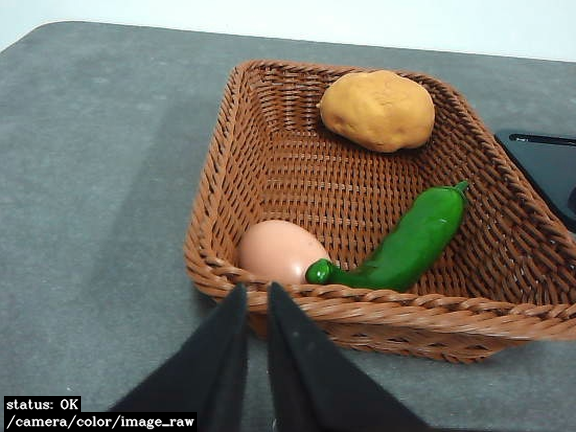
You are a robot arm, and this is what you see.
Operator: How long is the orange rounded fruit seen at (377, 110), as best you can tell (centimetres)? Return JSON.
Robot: {"answer_cm": 9.2}
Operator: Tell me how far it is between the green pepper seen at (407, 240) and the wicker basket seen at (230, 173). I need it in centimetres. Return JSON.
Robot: {"answer_cm": 11.1}
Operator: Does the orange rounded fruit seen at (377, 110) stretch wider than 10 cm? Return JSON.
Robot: {"answer": false}
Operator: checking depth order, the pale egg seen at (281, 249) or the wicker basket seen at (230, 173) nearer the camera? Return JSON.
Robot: {"answer": "pale egg"}
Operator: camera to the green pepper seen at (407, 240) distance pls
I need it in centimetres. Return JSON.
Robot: {"answer_cm": 27.5}
